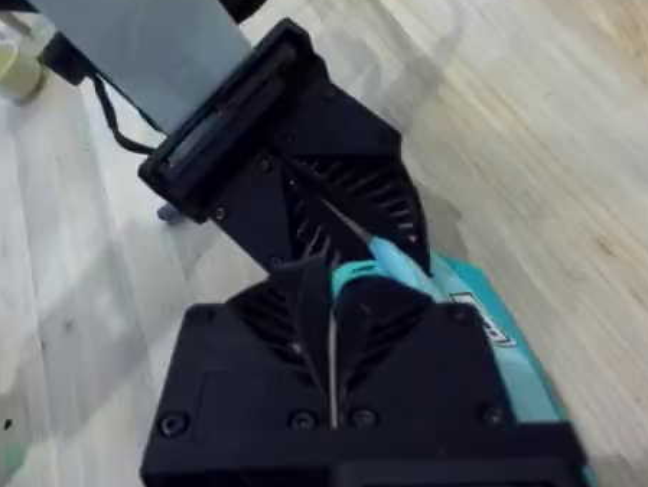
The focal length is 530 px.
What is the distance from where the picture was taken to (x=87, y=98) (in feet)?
1.667

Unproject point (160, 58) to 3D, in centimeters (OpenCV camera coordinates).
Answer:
(-6.8, -7.7, 21.7)

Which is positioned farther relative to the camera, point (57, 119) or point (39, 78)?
point (39, 78)

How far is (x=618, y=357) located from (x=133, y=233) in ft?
1.121

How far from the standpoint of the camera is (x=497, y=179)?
312 mm

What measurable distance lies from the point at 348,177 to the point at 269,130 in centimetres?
4.2

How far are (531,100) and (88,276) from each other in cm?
35.0

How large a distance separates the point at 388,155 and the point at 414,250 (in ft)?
0.146

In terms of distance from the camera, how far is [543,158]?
30.5 centimetres

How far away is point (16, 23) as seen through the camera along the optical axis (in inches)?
22.29

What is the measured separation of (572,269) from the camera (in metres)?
0.278

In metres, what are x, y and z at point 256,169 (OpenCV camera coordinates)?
(-0.031, -0.033, 0.238)

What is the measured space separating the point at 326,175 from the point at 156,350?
0.206 metres

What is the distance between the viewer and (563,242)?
0.934ft

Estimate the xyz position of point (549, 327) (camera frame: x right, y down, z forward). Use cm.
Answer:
(11.6, 4.3, 27.3)

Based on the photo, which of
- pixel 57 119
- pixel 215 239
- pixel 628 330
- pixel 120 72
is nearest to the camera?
pixel 120 72

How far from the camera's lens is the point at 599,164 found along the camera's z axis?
291mm

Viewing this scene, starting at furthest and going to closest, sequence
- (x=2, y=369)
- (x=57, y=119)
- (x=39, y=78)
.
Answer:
1. (x=39, y=78)
2. (x=57, y=119)
3. (x=2, y=369)

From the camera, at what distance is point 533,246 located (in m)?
0.290

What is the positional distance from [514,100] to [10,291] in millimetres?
427

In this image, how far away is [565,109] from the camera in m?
0.310

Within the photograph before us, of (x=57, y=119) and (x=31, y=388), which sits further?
(x=57, y=119)

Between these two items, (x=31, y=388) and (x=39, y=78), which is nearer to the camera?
(x=31, y=388)
